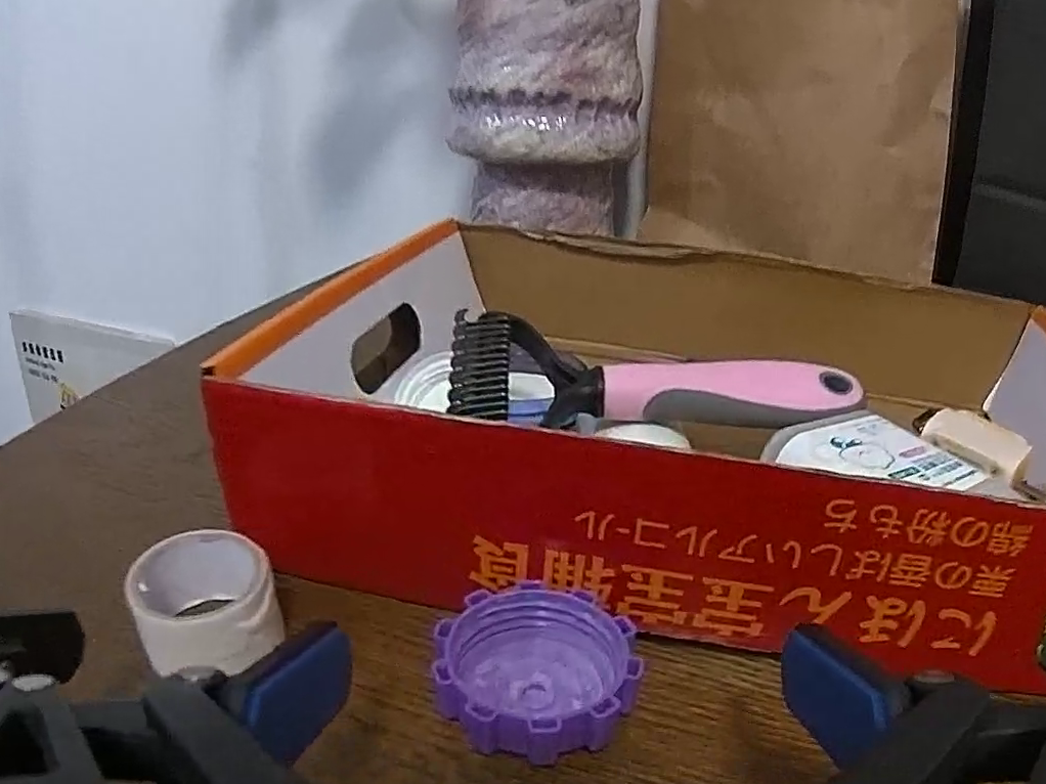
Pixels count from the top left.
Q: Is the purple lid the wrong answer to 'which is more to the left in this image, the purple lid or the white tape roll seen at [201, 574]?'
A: yes
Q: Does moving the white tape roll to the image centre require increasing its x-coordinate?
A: yes
